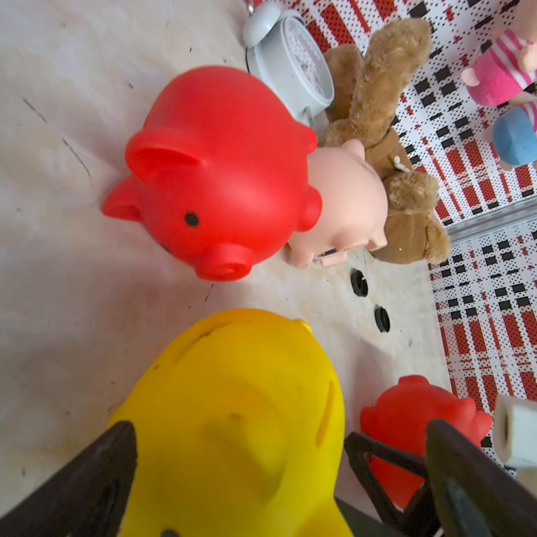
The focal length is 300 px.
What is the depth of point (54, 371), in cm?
14.2
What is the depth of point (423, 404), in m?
0.29
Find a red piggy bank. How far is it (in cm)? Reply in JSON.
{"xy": [219, 194], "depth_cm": 14.7}
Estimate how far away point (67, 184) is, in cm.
16.9
